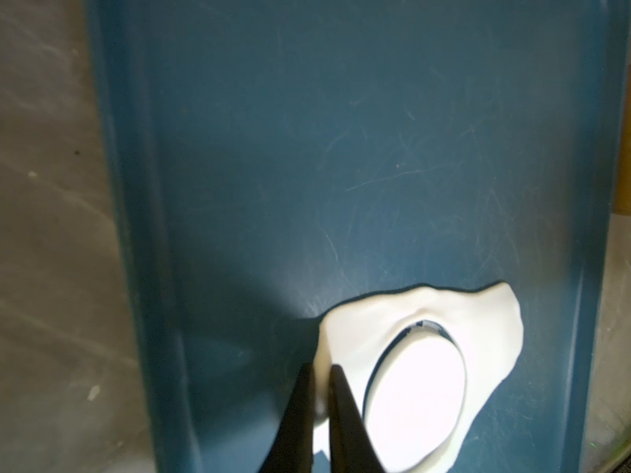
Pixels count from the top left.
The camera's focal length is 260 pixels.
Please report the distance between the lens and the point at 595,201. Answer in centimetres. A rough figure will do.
18 centimetres
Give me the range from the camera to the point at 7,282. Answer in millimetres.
72 millimetres
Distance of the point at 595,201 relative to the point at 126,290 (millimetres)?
271 millimetres
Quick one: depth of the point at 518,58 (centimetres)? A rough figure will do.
13 centimetres
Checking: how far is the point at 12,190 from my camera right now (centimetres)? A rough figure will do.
7 centimetres
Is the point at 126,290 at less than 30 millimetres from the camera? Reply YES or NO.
NO
